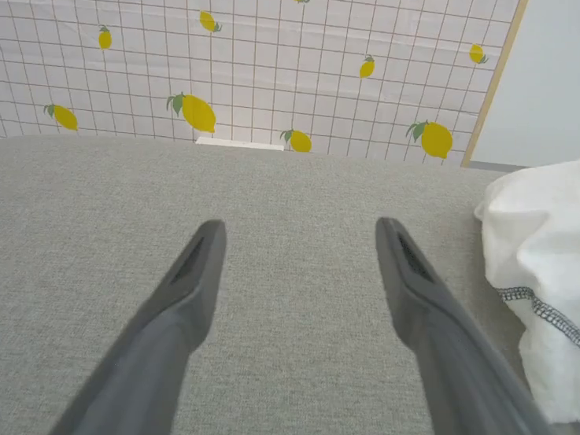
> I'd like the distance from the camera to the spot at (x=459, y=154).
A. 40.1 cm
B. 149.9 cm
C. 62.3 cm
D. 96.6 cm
D
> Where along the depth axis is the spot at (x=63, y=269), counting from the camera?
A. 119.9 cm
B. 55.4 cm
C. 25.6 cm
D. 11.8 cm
C
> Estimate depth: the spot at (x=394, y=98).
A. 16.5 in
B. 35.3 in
B
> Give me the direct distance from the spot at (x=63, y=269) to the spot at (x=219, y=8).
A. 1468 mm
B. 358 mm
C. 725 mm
C
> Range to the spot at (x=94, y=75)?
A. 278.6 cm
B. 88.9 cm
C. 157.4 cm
B
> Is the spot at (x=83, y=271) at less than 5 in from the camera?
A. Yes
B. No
B
